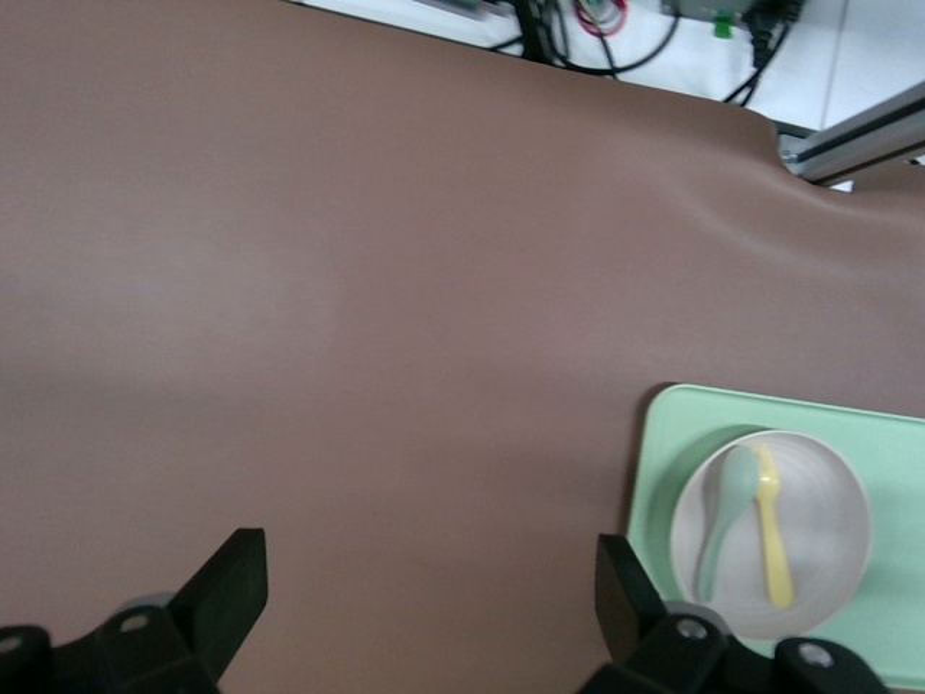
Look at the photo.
(1) left or right of the gripper, the spoon seen at (737, 485)? Tell me briefly.
Solution: Right, I think.
(2) Quick check: fingertips to the spoon seen at (737, 485), along the approach axis, how far? Roughly is fine. Tell me briefly.
Solution: That'd be 0.33 metres.
(3) How far do the fingertips need to slide left or right to match up with the green tray seen at (691, 420)? Roughly is fine. Tell me briefly.
Solution: 0.22 metres to the right, more or less.
(4) How far does the hand have to reach forward to get level with the green tray seen at (691, 420)? Roughly is fine. Tell me briefly.
Solution: 0.35 metres or so.
